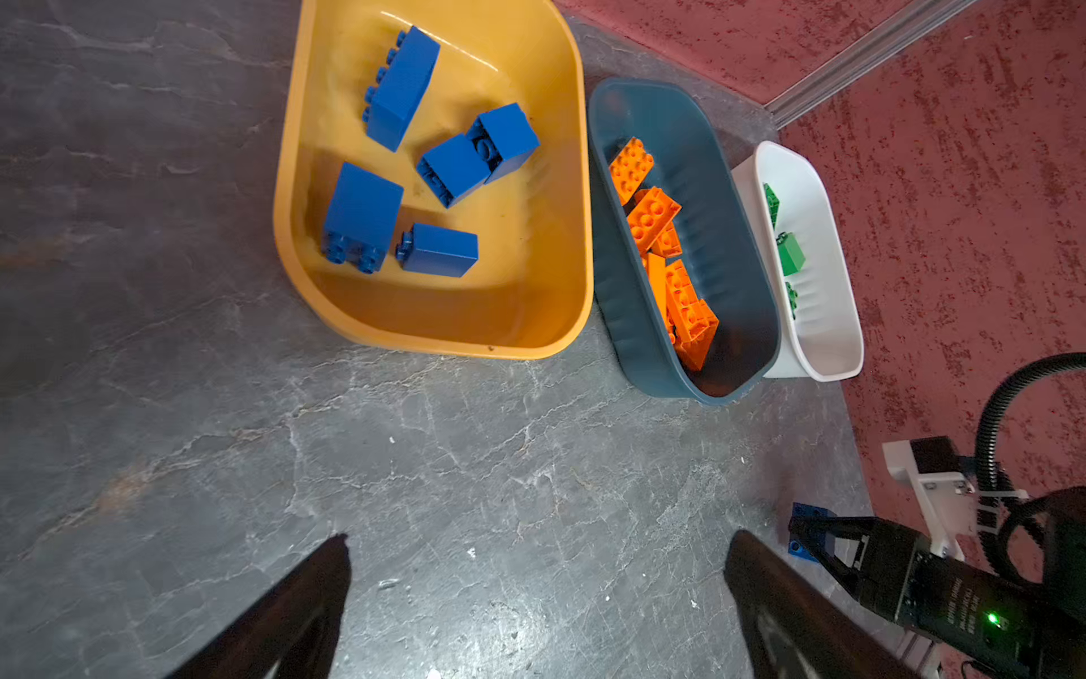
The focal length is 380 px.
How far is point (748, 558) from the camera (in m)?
0.086
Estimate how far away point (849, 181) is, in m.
0.580
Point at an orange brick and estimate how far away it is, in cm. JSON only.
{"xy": [631, 163], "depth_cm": 35.0}
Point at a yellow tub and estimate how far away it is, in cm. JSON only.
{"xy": [515, 309], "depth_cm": 27.5}
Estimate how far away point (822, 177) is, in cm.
61.0
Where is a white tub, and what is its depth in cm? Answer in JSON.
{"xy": [820, 338], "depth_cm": 47.3}
